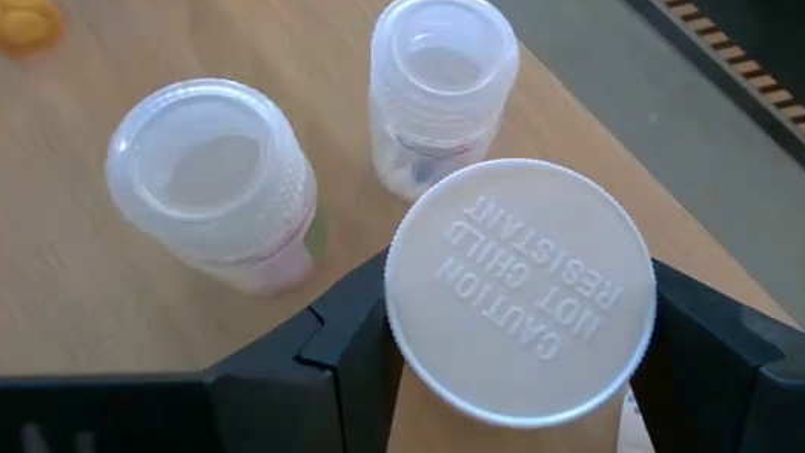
* **object width the white cap at [518, 274]:** 4.4 cm
* **measured distance the white bottle at [443, 43] to the white cap at [518, 274]:** 5.3 cm
* **farther target (the white cap at [518, 274], the white bottle at [443, 43]):** the white bottle
